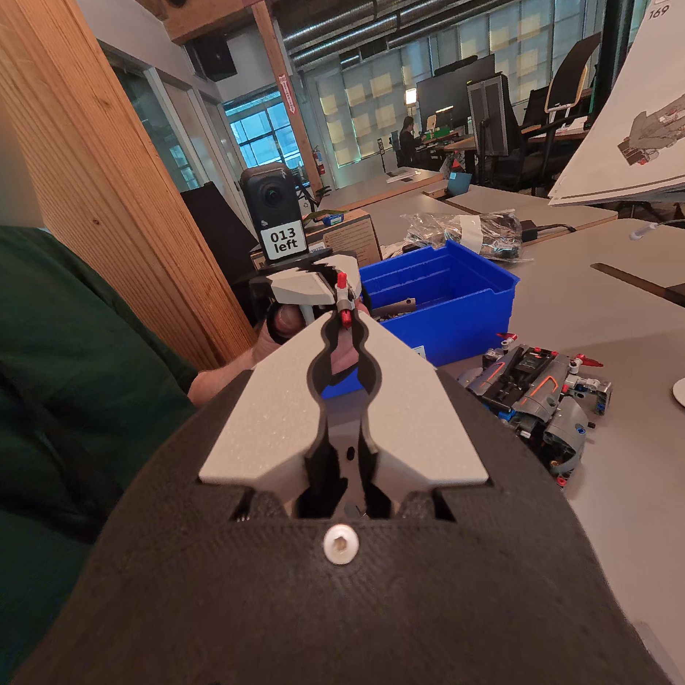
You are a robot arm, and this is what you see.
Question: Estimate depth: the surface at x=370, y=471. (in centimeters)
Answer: 7.7 cm

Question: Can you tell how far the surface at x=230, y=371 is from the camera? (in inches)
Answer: 14.3 in

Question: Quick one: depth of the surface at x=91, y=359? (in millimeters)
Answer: 263 mm

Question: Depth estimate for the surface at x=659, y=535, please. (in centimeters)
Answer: 20.3 cm

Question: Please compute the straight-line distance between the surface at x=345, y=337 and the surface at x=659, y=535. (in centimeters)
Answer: 26.4 cm

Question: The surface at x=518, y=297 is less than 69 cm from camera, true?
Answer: yes

